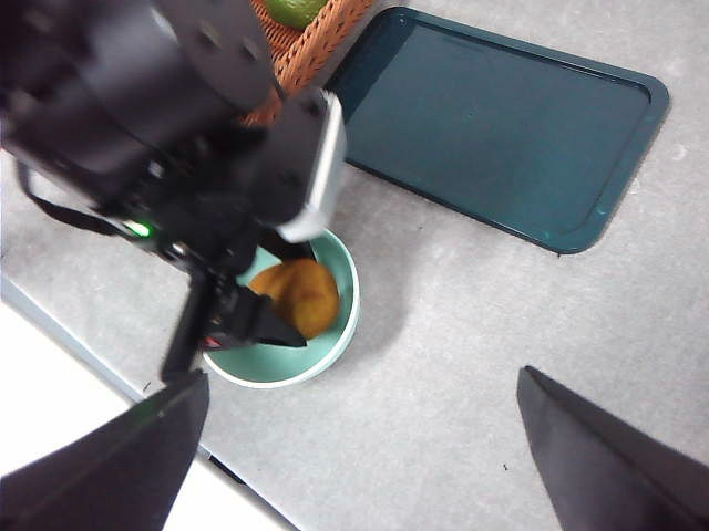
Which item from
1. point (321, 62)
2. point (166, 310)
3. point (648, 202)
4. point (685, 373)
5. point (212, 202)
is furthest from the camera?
point (321, 62)

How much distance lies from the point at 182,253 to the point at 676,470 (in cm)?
20.6

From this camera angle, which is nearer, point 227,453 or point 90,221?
point 90,221

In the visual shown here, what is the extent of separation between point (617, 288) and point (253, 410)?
0.273m

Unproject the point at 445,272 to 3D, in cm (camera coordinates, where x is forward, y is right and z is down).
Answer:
(37.6, 6.2, 0.6)

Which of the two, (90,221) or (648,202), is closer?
(90,221)

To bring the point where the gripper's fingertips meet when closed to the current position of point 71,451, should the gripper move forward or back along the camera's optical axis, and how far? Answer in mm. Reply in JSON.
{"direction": "back", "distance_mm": 40}

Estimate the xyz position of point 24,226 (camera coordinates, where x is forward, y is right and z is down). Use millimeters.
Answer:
(493, -332, -37)

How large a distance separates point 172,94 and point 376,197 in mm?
272

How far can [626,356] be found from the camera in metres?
0.326

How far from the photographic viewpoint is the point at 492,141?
15.95 inches

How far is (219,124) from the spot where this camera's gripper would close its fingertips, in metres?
0.101

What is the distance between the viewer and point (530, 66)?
0.424 metres

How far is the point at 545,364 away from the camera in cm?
33.6

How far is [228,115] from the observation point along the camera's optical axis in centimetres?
16.4

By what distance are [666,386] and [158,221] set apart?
12.18 inches

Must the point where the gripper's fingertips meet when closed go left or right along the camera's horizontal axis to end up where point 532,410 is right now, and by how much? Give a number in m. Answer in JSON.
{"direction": "right", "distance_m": 0.037}

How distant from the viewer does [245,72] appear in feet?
0.547

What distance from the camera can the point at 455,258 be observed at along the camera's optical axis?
0.379 metres

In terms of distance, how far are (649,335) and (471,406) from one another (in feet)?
0.409

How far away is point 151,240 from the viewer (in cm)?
21.9

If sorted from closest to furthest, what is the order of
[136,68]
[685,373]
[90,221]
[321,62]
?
[136,68]
[90,221]
[685,373]
[321,62]

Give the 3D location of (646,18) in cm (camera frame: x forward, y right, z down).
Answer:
(41.8, 23.6, -20.6)

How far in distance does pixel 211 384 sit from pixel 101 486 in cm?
32.0

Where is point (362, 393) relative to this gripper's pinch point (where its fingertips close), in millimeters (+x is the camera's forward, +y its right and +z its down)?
(234, -1, 63)

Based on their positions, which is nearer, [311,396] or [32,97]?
[32,97]

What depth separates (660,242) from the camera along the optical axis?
0.348 meters
